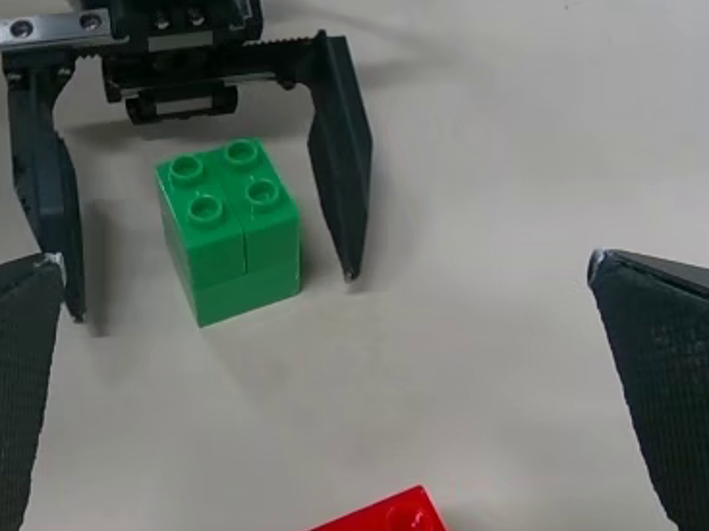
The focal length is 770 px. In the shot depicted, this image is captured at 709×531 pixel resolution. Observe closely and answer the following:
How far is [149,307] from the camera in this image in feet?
0.693

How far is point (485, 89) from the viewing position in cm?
27.3

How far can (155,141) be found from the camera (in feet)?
0.813

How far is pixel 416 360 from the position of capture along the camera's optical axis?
20.9 cm

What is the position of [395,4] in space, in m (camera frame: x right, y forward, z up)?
(0.016, 0.301, 0.105)

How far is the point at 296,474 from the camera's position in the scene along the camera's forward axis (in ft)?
0.615

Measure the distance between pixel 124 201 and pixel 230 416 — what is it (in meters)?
0.080

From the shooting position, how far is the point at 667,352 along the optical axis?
0.296 ft

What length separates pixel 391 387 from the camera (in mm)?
204

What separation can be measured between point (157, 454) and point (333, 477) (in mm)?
43

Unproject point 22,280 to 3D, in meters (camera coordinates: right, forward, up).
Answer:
(-0.038, 0.083, -0.002)

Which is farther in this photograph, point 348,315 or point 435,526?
point 348,315

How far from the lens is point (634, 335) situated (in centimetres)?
9.7

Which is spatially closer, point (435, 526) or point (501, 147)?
point (435, 526)

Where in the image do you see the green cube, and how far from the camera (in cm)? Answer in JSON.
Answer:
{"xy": [228, 224], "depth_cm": 18.9}

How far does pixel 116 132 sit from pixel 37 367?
17.8 centimetres

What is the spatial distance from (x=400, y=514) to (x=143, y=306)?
9.8cm
